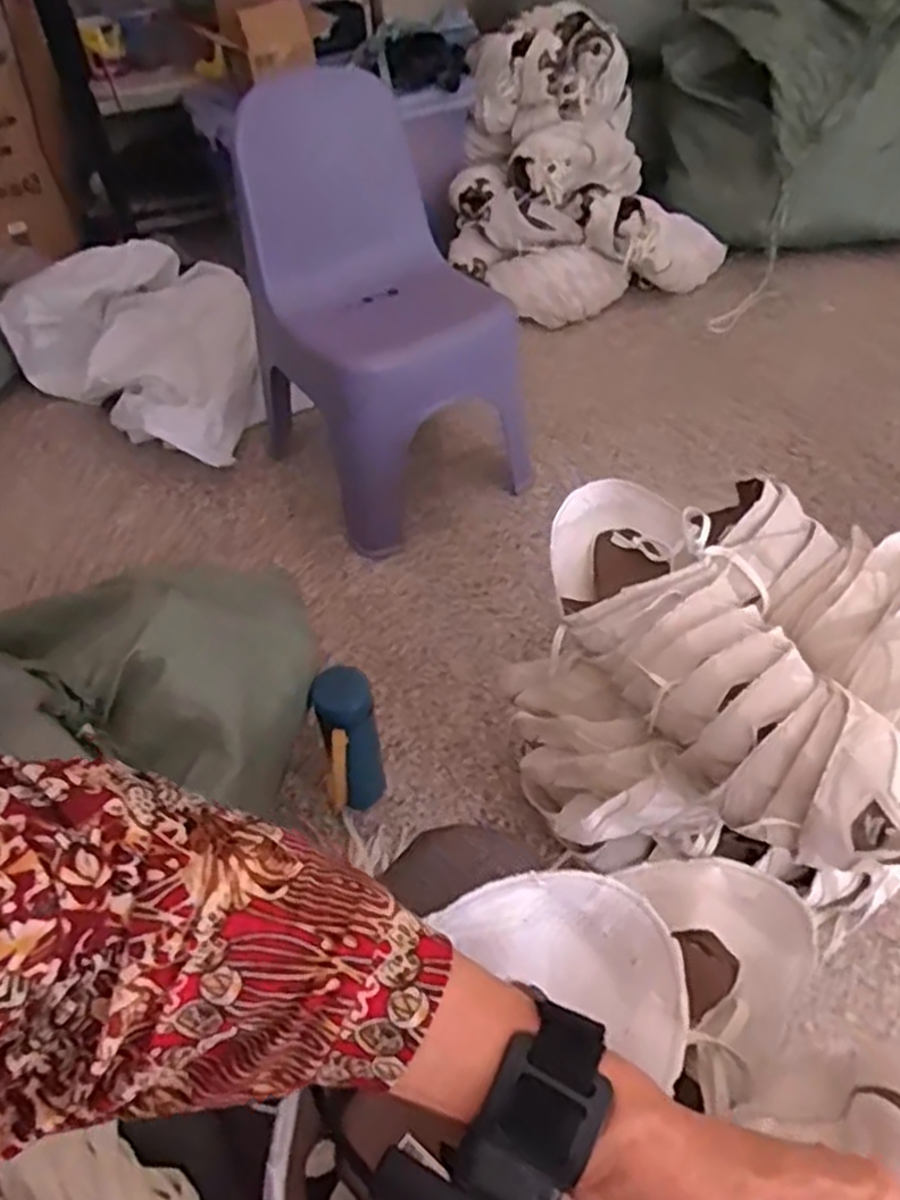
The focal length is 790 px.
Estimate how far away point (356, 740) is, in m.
0.876
